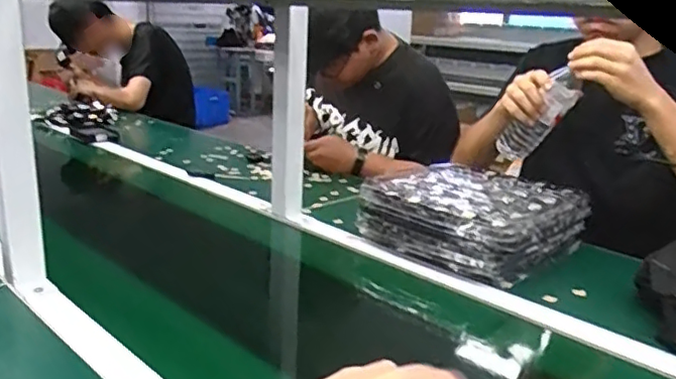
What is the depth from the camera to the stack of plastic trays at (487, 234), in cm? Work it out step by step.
Opposite edges: (359, 196), (580, 243)
True span parallel to the image plane ≈ 36.9 cm
Apparent span = √((580 - 359)² + (243 - 196)²) = 226 px
Focal length ≈ 600 px
Depth = focal length · true span / apparent span = 600 · 36.9 / 226 = 98.0 cm
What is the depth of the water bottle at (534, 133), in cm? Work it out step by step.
Opposite edges: (574, 74), (504, 158)
True span parallel to the image plane ≈ 19.3 cm
Apparent span = √((574 - 504)² + (158 - 74)²) = 109 px
Depth = focal length · true span / apparent span = 600 · 19.3 / 109 = 106.2 cm
